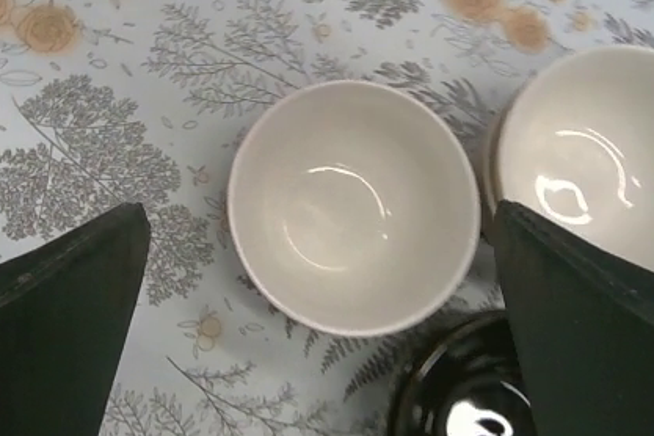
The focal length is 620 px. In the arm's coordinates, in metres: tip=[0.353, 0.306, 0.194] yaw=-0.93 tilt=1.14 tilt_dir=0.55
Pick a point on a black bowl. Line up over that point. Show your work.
Black bowl: pixel (483, 422)
Spot straight below the gripper: (265, 259)
Offset right in the picture ≈ 0.107 m
Offset up in the picture ≈ -0.075 m
Picture right, in the arm's axes = (cos(yaw), sin(yaw)) = (cos(-0.93), sin(-0.93)) = (0.598, -0.802)
Picture up, in the arm's axes = (-sin(yaw), cos(yaw)) = (0.802, 0.598)
Move = offset right * picture right + offset up * picture up = 0.107 * (0.598, -0.802) + (-0.075) * (0.802, 0.598) = (0.004, -0.131) m
New position = tip + move = (0.353, 0.306) + (0.004, -0.131) = (0.357, 0.175) m
Length of the move = sqrt(0.004^2 + (-0.131)^2) = 0.131 m
Already lined up (within 0.02 m)? 0.131 >= 0.02, so no
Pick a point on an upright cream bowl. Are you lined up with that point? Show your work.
Upright cream bowl: pixel (353, 204)
Spot straight below the gripper: (265, 259)
Offset right in the picture ≈ 0.052 m
Offset up in the picture ≈ 0.034 m
Picture right, in the arm's axes = (cos(yaw), sin(yaw)) = (cos(-0.93), sin(-0.93)) = (0.598, -0.802)
Picture up, in the arm's axes = (-sin(yaw), cos(yaw)) = (0.802, 0.598)
Move = offset right * picture right + offset up * picture up = 0.052 * (0.598, -0.802) + 0.034 * (0.802, 0.598) = (0.058, -0.021) m
New position = tip + move = (0.353, 0.306) + (0.058, -0.021) = (0.411, 0.285) m
Length of the move = sqrt(0.058^2 + (-0.021)^2) = 0.062 m
Lined up (within 0.02 m)? 0.062 >= 0.02, so no
